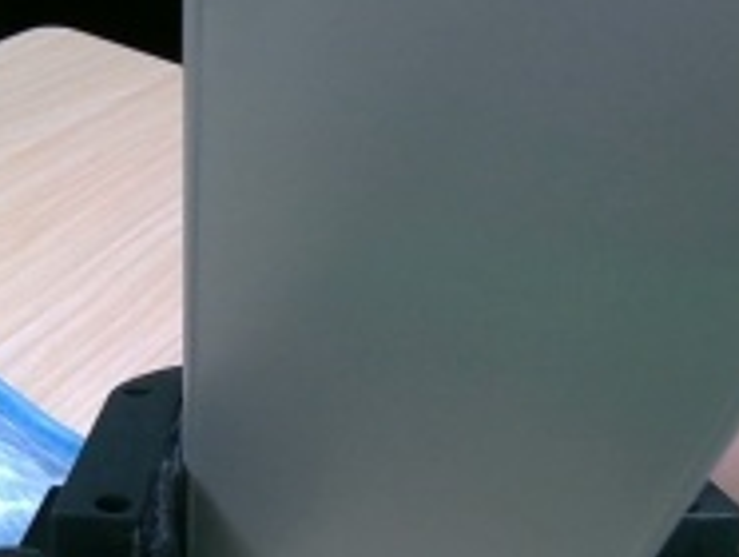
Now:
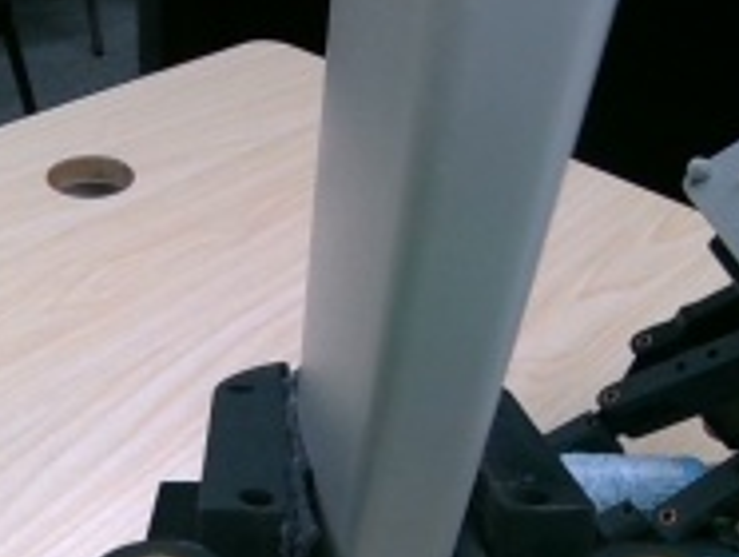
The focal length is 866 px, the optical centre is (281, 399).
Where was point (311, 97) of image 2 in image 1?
[96, 85]
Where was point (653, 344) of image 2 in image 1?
hidden
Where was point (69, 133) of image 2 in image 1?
out of view
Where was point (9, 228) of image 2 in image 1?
out of view
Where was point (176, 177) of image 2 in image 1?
out of view
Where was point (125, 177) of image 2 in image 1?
out of view
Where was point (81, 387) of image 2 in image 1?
out of view
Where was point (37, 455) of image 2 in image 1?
out of view
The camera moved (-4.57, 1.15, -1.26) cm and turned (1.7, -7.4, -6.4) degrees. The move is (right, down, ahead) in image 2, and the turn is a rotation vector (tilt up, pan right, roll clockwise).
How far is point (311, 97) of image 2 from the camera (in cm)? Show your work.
In image 1: (96, 85)
Lens distortion: small
With the camera's turn undone = (96, 85) rotated by (-1.7, 7.4, 6.4) degrees = (245, 107)
Disparity in x = 245 - 311 = -66 px
Pixels from centre = 245 - 281 = -36 px
Depth = (focal length * move right - pixels from centre * move ahead) / disparity = (866 * (-4.57) - (-36) * (-1.26)) / (-66) = (-3957.62 - 45.36) / (-66) = -4002.98 / (-66) = 60.7 cm
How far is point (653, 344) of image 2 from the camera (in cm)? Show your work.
In image 1: hidden, so can't triangulate
Depth by eye: about 28.0 cm
